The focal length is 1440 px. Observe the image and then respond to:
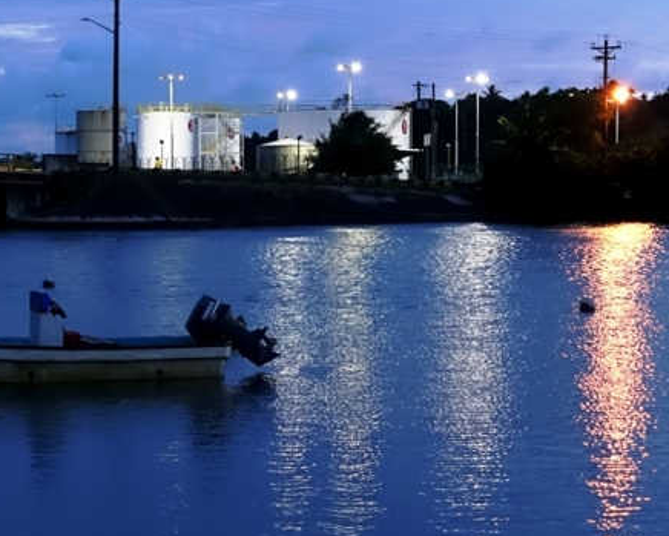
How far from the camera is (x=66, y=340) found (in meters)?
25.6

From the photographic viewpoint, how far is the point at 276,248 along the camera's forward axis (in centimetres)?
7431

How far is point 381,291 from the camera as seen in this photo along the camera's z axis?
161 ft

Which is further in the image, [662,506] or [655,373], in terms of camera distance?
[655,373]

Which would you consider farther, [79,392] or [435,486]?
[79,392]

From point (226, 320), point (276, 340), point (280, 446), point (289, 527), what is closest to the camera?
point (289, 527)

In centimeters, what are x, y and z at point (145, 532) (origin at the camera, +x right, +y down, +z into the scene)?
(-220, 306, 1682)

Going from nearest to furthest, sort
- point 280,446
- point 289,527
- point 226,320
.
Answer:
point 289,527, point 280,446, point 226,320

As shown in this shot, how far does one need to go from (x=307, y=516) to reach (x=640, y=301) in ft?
99.2

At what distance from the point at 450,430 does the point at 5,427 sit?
23.3 ft

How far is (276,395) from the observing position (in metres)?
26.6

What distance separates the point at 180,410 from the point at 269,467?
15.1 ft

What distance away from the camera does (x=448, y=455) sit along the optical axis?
69.4ft

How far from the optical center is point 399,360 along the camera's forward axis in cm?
3188

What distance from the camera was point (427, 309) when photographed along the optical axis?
142 feet

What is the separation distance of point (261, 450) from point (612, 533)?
646cm

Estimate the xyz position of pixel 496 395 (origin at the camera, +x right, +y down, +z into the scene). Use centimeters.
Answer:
(302, 237, 2696)

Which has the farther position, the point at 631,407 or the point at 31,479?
the point at 631,407

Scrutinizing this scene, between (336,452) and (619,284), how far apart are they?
33.1 m

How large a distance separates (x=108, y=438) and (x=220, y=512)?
509 centimetres

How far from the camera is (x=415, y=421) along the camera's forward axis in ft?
78.9

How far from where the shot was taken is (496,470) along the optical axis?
20128 mm

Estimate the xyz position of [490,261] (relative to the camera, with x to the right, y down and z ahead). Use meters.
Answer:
(7.02, -0.28, 65.06)
